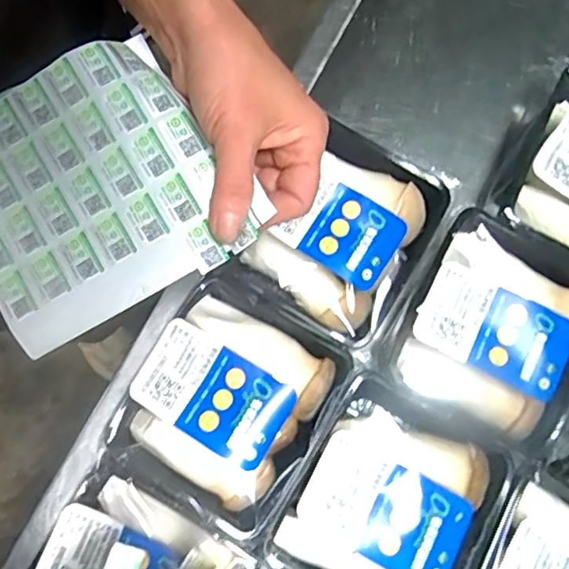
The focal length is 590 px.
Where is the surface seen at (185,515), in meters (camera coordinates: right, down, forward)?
(-0.065, 0.149, 0.386)

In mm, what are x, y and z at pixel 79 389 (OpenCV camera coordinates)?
(-426, 216, 1209)

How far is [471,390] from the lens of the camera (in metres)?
0.405

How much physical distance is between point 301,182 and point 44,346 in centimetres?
16.2

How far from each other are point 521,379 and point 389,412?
0.295 feet

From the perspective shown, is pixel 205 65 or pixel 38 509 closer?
pixel 205 65

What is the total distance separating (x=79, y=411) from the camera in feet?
3.906

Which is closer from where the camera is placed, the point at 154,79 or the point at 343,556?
the point at 154,79

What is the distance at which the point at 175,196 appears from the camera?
0.308 meters

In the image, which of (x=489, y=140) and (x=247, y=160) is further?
(x=489, y=140)

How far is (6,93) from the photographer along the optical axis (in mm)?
307

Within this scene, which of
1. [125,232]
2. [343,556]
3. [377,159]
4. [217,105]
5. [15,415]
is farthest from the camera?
[15,415]

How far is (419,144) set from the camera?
19.43 inches

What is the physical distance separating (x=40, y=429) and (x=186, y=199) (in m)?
1.008

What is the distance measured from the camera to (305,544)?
0.392 m

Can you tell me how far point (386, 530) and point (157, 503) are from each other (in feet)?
0.472

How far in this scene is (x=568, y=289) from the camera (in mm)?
434

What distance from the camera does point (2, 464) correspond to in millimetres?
1137

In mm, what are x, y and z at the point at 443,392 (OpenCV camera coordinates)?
(105, 71, 405)

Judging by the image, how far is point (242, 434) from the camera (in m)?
0.373

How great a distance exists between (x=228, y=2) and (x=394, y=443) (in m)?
0.280

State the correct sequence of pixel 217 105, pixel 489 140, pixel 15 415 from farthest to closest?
pixel 15 415 → pixel 489 140 → pixel 217 105

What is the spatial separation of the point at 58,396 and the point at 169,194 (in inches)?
39.72
